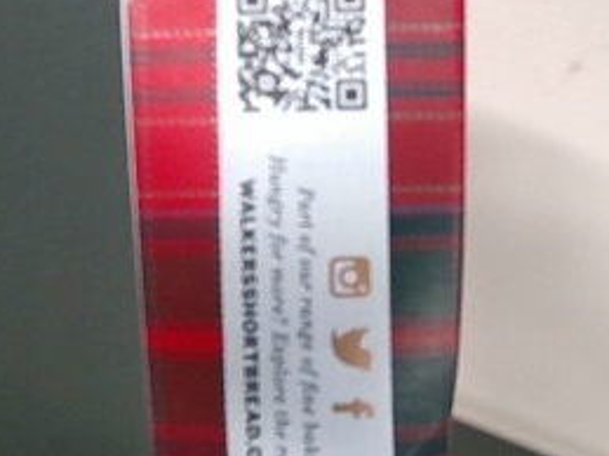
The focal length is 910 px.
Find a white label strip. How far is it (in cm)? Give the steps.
Location: (299, 294)
Edge pixels: (222, 278), (389, 274)
Apparent size = √((389 − 222)² + (278 − 274)²) = 167 px
Actual size ≈ 1.7 cm
Distance = focal length × actual size ÷ apparent size = 910 × 1.7 ÷ 167 = 9.3 cm
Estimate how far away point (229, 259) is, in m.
0.095
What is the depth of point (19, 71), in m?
0.322
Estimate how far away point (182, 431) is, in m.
0.100
